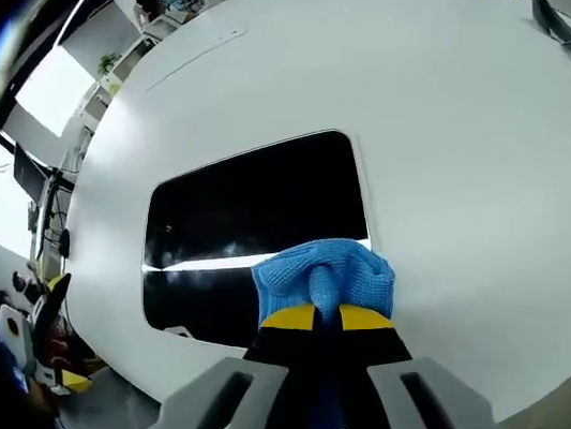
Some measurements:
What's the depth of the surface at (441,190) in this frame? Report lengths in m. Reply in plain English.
The camera sees the surface at (441,190) at a depth of 0.126m.
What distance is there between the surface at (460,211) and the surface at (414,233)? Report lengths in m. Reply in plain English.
Going straight from the surface at (460,211) to the surface at (414,233) covers 0.038m.
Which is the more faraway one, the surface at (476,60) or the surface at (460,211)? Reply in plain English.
Between the surface at (476,60) and the surface at (460,211), the more distant from the lens is the surface at (476,60).
